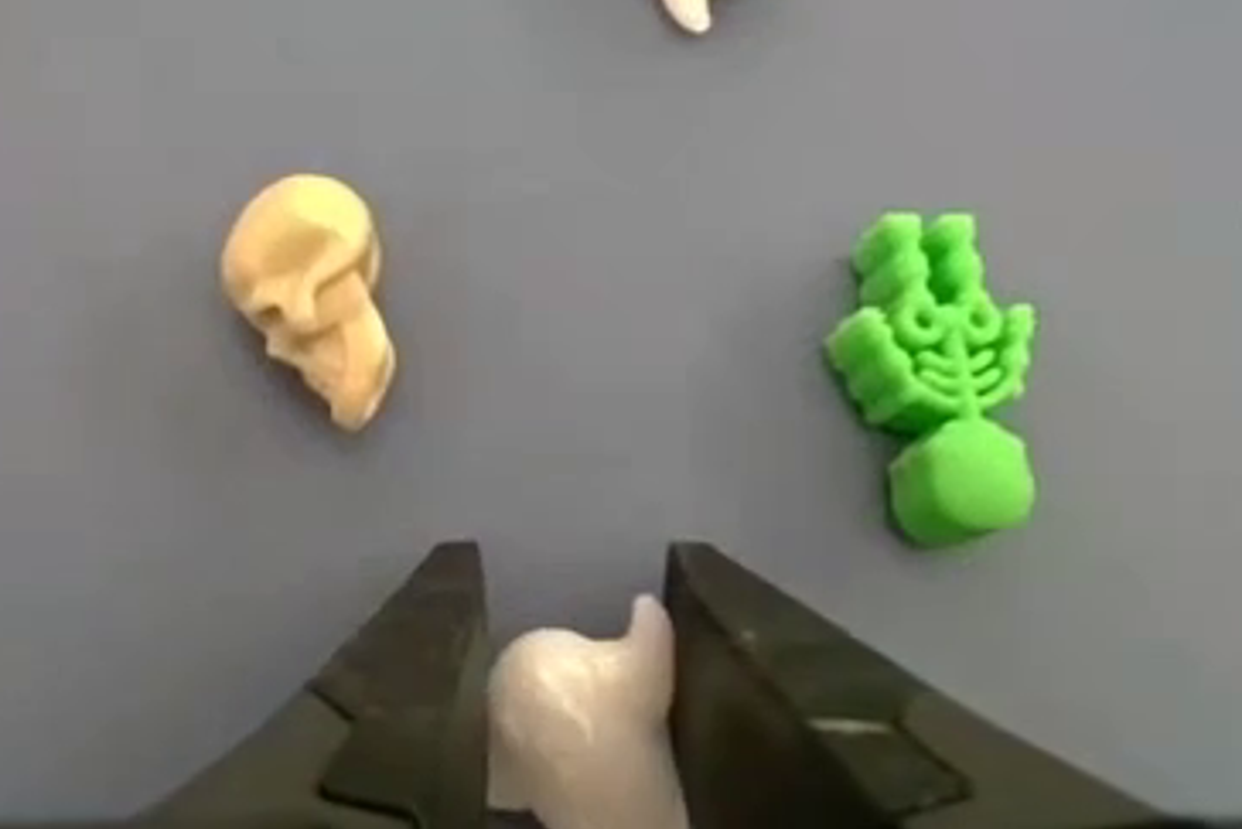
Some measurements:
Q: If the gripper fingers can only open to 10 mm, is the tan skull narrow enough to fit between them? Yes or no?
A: no
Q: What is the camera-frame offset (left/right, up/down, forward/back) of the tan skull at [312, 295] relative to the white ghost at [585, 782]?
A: left 25 mm, up 44 mm and forward 5 mm
